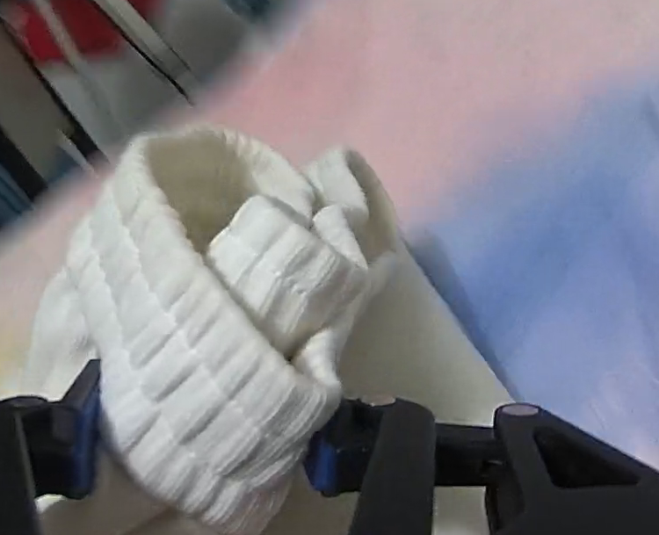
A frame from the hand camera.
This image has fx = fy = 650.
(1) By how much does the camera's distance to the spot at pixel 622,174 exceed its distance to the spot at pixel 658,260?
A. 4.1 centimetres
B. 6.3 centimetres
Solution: A
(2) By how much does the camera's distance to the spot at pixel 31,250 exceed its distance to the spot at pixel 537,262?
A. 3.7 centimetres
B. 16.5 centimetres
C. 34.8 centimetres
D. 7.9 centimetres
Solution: C
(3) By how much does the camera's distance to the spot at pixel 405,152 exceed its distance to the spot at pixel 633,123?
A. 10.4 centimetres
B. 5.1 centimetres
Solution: A
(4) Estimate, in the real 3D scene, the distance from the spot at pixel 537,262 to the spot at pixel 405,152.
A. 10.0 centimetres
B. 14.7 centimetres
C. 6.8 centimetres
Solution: B
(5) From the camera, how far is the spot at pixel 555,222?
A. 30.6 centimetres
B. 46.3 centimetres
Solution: A
